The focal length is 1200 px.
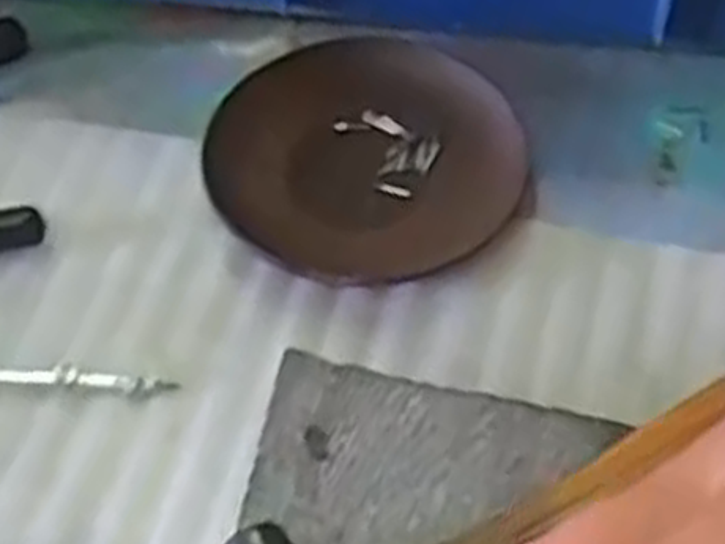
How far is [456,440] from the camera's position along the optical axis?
1.055ft

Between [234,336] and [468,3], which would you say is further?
[468,3]

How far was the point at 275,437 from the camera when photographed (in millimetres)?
327

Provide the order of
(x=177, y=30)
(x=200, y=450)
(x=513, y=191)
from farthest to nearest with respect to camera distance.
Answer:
(x=177, y=30), (x=513, y=191), (x=200, y=450)

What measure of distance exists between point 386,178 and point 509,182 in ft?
0.150

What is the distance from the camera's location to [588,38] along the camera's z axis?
476 mm

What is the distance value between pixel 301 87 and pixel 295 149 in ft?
0.094

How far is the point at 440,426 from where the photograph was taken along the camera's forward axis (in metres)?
0.324

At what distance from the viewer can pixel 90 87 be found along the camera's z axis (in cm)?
48.4

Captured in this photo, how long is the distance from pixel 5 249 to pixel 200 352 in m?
0.082

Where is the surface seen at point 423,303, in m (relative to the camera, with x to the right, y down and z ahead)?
(0.021, 0.011, 0.418)

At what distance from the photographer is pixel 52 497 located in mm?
377

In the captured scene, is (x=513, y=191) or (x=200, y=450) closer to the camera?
(x=200, y=450)

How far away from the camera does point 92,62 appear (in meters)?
0.489

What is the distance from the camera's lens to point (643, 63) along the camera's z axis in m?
0.471

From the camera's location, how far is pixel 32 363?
407 mm

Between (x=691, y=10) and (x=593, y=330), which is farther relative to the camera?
(x=691, y=10)

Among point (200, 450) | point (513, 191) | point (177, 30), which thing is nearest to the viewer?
point (200, 450)

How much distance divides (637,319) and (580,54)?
0.398 ft

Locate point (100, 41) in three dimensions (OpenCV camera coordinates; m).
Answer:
(-0.107, -0.094, 0.491)

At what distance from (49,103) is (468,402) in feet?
0.772

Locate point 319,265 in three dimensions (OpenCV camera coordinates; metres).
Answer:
(-0.015, -0.002, 0.426)

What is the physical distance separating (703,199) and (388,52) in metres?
0.134
